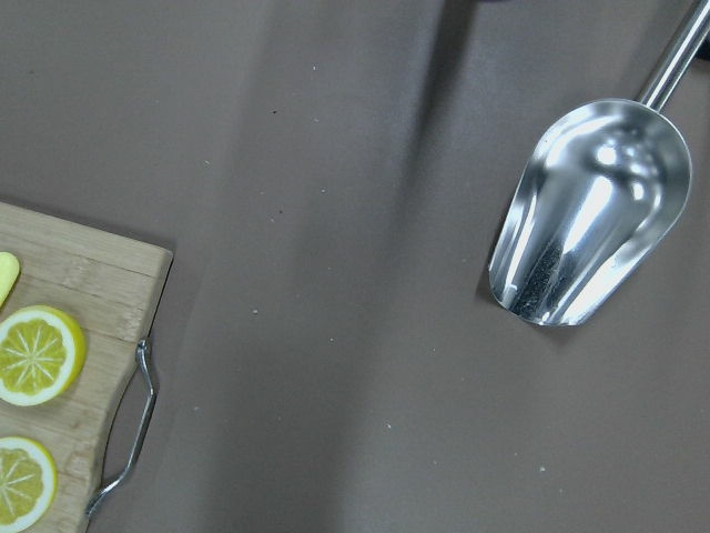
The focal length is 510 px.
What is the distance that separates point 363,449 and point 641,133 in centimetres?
26.9

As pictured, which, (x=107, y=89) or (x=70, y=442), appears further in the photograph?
(x=107, y=89)

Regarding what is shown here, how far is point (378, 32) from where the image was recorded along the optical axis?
0.377m

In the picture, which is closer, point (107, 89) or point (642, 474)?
point (642, 474)

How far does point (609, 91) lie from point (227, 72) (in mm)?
276

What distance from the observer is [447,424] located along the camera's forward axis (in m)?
0.340

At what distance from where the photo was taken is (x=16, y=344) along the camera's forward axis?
32.0 centimetres

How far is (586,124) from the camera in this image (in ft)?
1.059

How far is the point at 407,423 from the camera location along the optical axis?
0.341 meters

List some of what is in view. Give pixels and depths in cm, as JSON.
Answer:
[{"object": "metal scoop", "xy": [589, 217], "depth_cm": 32.7}]

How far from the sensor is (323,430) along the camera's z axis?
0.341 meters

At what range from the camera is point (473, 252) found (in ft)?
1.164

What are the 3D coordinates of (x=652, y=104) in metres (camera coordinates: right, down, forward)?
(0.183, -0.099, 0.317)

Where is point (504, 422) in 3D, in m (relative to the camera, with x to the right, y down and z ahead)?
(0.098, 0.104, 0.340)

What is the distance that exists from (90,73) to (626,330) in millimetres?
422

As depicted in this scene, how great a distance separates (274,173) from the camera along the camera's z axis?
364mm

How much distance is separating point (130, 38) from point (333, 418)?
31.2cm
